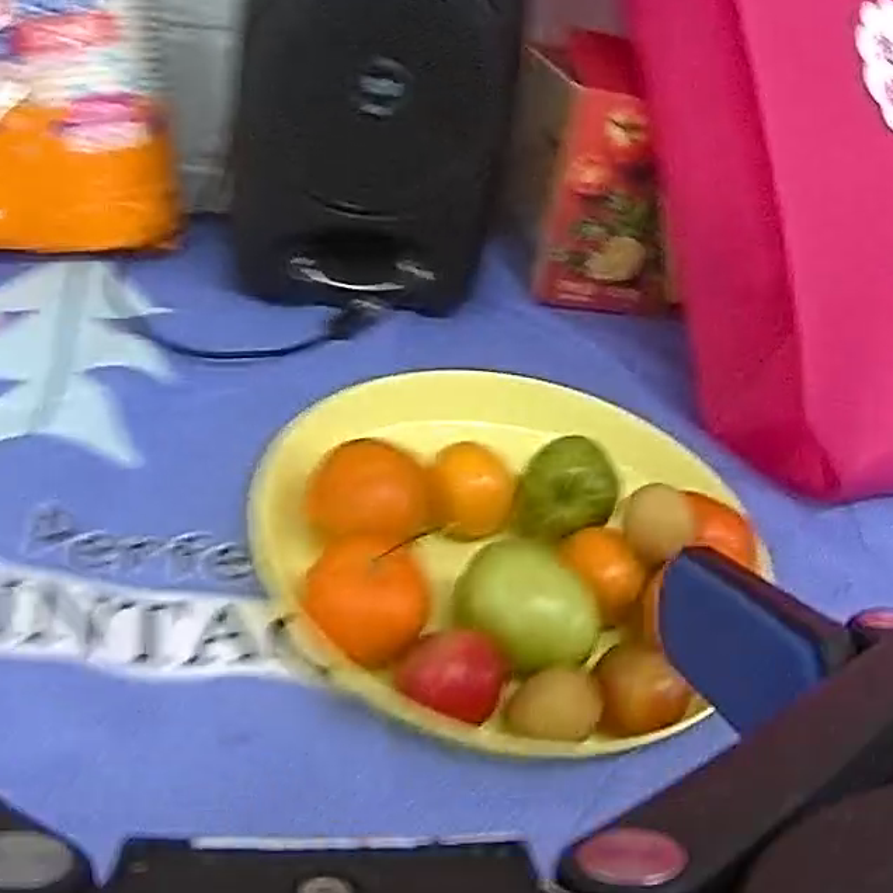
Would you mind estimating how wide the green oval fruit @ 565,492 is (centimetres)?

3.7 cm

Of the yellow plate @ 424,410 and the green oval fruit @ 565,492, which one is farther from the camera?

the yellow plate

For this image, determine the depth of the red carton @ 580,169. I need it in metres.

0.482 m

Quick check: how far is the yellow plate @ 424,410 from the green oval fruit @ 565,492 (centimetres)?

8.3 cm

